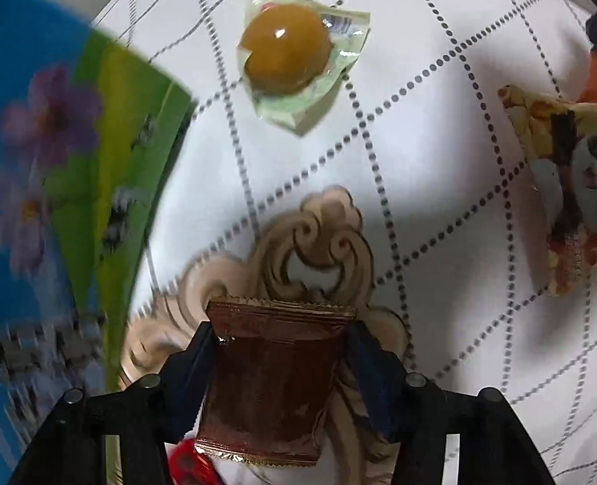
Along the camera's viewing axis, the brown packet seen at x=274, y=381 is 9.4 cm out.
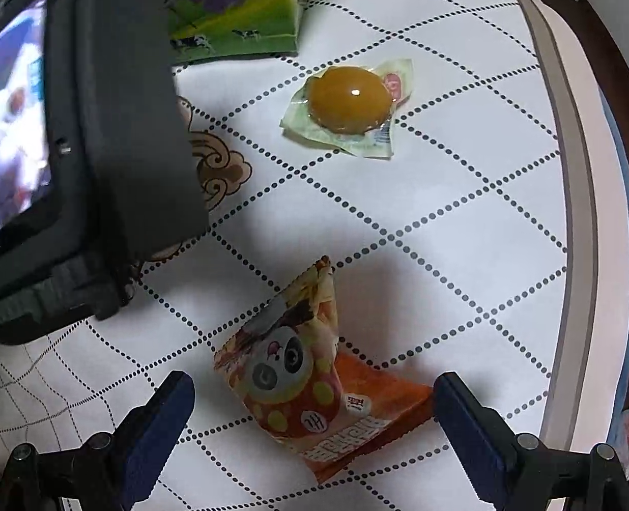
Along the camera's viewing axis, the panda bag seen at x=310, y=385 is 12.4 cm out.
